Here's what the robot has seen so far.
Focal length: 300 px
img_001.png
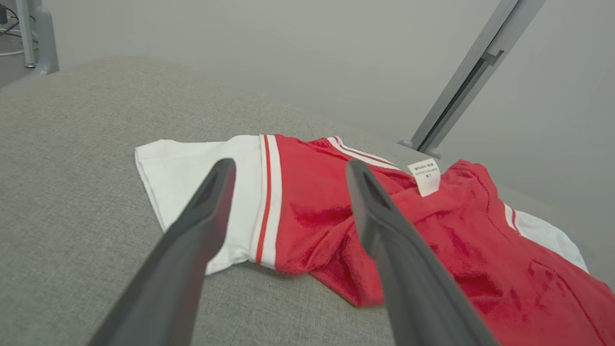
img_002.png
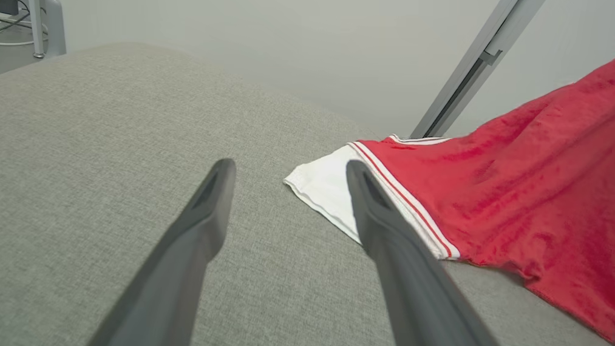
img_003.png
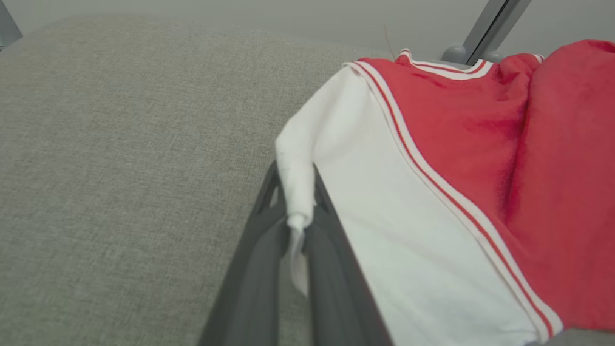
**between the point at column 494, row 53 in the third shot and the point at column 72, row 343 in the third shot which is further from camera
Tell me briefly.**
Farther: the point at column 494, row 53 in the third shot

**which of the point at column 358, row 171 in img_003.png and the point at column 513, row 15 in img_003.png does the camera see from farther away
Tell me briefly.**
The point at column 513, row 15 in img_003.png is further away.

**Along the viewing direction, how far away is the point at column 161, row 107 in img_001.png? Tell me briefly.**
I'd estimate 12.5 inches.

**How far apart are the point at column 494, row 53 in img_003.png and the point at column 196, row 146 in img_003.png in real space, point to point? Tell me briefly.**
approx 23.9 inches

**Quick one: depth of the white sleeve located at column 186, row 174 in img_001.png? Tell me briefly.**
Estimated at 9.7 inches.

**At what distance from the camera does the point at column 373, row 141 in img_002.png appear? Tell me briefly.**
About 14.7 inches from the camera.

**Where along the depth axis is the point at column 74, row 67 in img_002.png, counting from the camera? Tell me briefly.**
12.4 inches.

